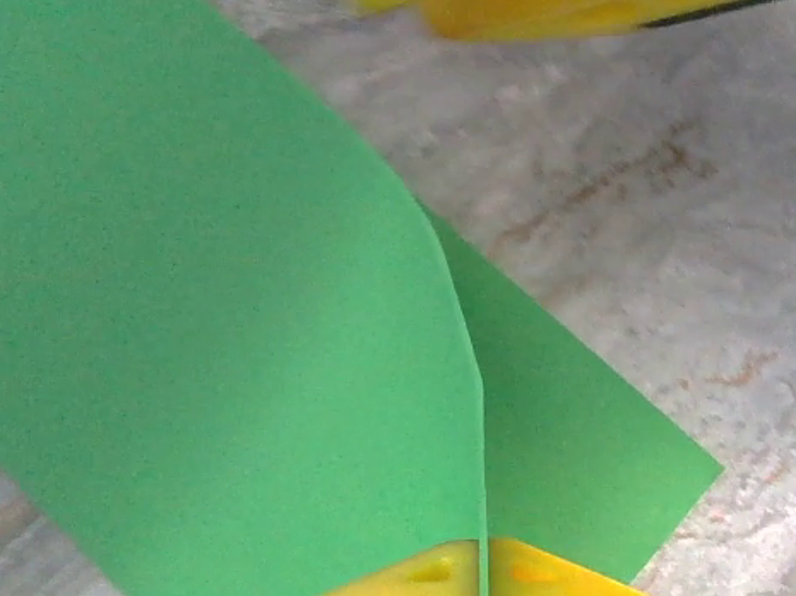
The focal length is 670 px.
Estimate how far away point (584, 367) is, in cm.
14.0
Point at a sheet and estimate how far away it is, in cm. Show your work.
Position in the image: (202, 309)
Opposite edges: (50, 514), (377, 157)
Apparent span = √((377 - 50)² + (514 - 157)²) = 484 px
True span ≈ 9.9 cm
Distance = focal length · true span / apparent span = 670 · 9.9 / 484 = 13.7 cm
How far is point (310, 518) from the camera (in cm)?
13.2
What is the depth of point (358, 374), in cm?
13.6
